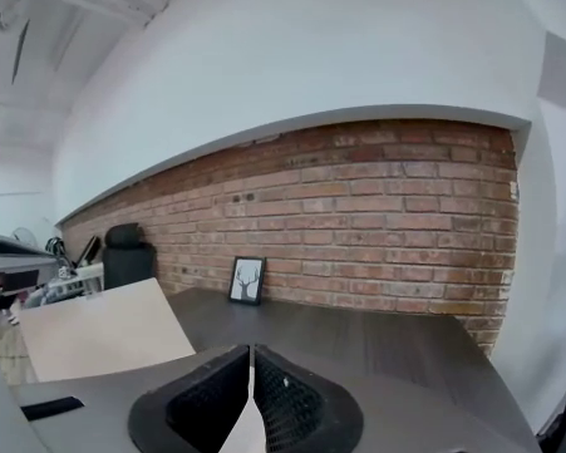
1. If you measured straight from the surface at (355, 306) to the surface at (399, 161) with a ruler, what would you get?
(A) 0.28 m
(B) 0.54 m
B
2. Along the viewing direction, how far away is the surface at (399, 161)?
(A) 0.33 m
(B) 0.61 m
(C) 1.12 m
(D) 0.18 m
B
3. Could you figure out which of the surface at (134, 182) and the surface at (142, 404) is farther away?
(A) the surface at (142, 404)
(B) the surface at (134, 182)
B
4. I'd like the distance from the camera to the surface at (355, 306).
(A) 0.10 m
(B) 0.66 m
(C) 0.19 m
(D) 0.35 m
B
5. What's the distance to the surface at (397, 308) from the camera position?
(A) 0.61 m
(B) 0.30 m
A
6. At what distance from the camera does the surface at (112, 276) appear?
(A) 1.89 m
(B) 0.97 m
B
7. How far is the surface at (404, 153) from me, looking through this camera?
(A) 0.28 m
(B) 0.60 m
B
